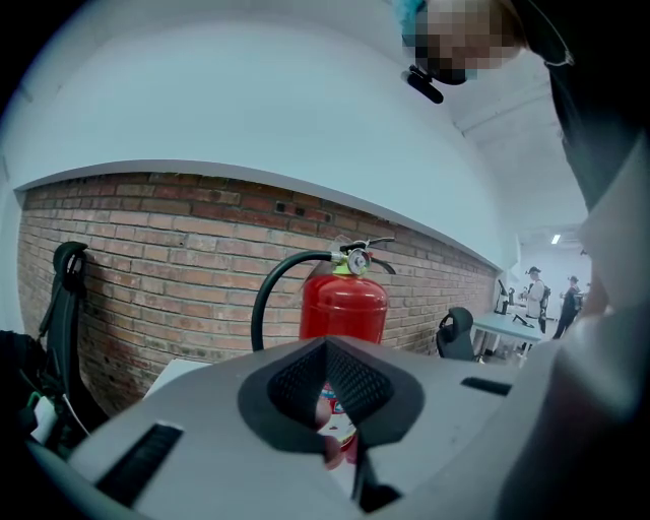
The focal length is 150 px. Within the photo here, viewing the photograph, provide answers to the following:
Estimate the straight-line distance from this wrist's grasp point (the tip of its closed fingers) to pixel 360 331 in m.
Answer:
0.085

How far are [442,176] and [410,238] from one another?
0.450m

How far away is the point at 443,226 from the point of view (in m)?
0.718

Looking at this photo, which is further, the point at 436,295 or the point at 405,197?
the point at 436,295

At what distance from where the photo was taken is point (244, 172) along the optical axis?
0.401 meters

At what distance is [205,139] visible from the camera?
31.8 centimetres

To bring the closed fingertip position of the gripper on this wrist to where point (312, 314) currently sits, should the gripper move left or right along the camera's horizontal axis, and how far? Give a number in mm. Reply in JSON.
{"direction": "left", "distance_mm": 23}

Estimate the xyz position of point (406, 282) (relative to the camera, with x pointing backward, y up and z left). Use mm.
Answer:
(-803, -126, -467)

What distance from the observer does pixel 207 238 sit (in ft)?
1.513

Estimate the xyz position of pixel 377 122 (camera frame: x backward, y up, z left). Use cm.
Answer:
(-53.7, 63.0, -24.1)

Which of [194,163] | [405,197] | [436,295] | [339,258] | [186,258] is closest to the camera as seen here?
[339,258]

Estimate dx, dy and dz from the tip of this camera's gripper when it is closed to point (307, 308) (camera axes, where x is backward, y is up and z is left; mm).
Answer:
(-87, -9, 30)

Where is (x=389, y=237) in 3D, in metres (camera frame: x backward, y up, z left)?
(-0.752, 0.122, -0.336)

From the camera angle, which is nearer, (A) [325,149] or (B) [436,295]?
(A) [325,149]

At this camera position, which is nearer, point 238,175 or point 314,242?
point 238,175

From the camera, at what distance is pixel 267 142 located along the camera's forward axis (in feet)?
1.270

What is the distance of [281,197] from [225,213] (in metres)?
0.215

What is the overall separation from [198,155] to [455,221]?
4.197ft

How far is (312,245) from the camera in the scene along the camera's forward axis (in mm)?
602

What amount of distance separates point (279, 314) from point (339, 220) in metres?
0.453

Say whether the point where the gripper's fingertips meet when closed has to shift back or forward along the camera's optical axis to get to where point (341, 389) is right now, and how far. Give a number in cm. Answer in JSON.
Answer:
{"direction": "back", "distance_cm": 2.6}

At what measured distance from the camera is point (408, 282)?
81.0 centimetres

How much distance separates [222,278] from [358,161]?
64.2 centimetres

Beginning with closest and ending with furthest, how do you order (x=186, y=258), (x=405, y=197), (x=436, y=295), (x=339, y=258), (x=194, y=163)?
(x=339, y=258) → (x=194, y=163) → (x=186, y=258) → (x=405, y=197) → (x=436, y=295)

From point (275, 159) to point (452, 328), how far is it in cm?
116.8

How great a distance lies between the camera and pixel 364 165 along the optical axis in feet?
1.675

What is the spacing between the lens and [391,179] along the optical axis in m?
0.562
